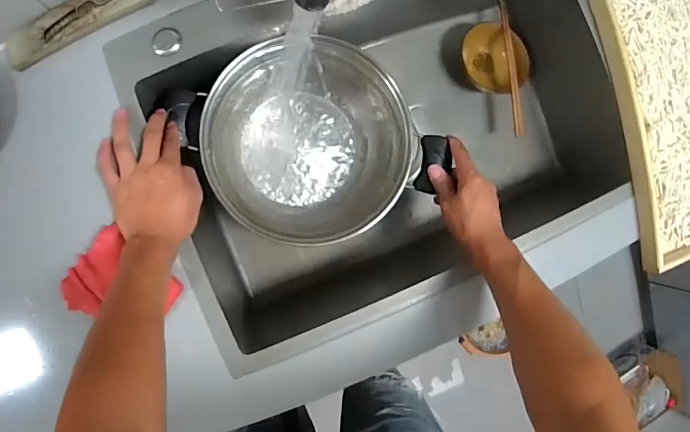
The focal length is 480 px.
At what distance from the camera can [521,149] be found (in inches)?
31.03

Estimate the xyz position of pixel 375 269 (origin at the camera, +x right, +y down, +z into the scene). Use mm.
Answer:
(49, 84, 752)

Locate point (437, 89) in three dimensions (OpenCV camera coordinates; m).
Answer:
(0.160, -0.217, 0.792)

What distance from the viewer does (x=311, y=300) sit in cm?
74.3

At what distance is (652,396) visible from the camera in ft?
4.218

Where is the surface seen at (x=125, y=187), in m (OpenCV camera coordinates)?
(-0.245, -0.033, 0.493)

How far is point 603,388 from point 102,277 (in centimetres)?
53.2

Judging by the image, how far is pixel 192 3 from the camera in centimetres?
52.7

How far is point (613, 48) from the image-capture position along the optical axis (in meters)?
0.582

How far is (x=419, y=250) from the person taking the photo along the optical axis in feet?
2.462

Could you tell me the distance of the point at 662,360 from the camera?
1375 mm

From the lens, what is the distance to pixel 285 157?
2.455 feet

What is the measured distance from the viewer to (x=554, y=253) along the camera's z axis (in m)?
0.621
